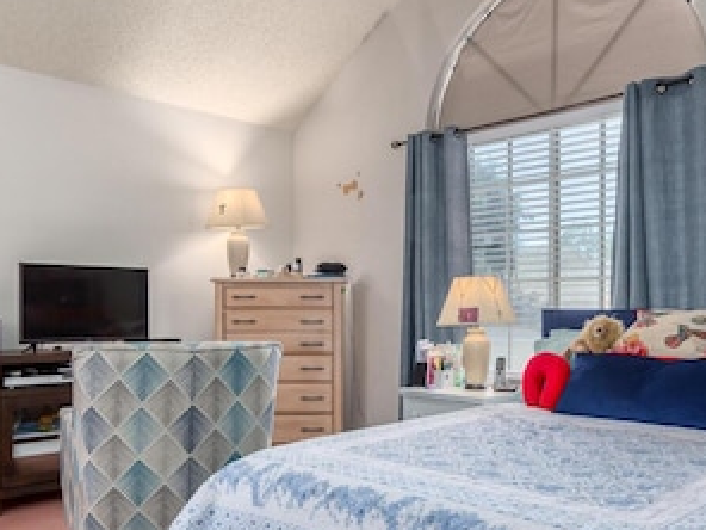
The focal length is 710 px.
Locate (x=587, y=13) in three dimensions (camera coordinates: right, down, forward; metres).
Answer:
(1.28, -1.35, 3.86)

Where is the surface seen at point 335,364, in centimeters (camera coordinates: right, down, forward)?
(-11, 67, 469)

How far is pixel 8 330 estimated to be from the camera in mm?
4214

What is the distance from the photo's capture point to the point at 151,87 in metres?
4.84

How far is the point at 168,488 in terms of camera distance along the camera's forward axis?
252cm

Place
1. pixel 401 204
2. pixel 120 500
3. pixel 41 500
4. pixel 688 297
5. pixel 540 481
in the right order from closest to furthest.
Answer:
pixel 540 481 → pixel 120 500 → pixel 688 297 → pixel 41 500 → pixel 401 204

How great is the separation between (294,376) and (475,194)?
167 centimetres

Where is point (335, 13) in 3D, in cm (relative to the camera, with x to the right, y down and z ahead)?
(-11, -164, 475)

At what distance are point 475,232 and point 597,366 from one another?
1.72m

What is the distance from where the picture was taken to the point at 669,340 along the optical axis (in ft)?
9.70

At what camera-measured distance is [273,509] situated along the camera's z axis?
1.99 m

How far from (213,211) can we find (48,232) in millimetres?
1108

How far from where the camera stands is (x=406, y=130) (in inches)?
187

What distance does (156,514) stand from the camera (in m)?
2.49

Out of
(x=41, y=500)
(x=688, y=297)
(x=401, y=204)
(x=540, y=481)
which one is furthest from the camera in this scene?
(x=401, y=204)

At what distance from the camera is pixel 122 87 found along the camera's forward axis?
15.6 feet

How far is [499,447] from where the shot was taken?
2.26 metres

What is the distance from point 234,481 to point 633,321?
6.95 feet

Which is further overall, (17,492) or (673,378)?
(17,492)

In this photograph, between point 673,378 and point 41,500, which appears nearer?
point 673,378

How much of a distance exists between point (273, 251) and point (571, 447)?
362cm

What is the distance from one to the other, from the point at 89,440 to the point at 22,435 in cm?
164

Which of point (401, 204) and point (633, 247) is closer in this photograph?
point (633, 247)
